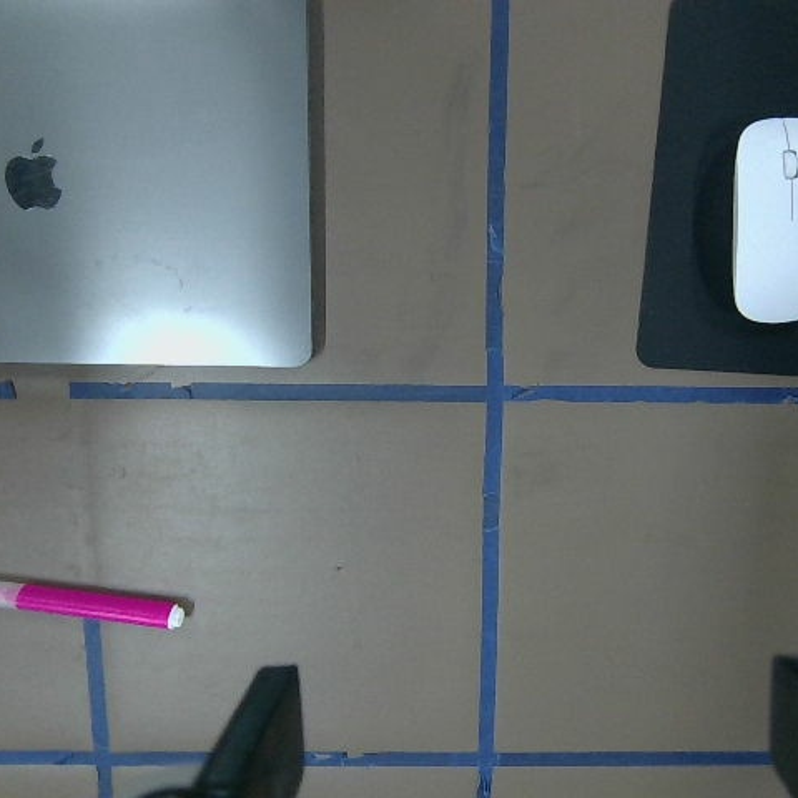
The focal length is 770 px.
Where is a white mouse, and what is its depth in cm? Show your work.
Location: (787, 175)
Edges: (787, 118), (787, 321)
Size in pixels = 321 - 118 = 203 px
Actual size ≈ 11.1 cm
Distance = focal length × actual size / size in pixels = 770 × 11.1 / 203 = 42.1 cm
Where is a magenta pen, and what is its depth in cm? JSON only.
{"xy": [29, 597], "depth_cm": 46.2}
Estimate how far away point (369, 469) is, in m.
0.465
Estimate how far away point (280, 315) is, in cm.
44.2
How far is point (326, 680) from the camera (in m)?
0.488
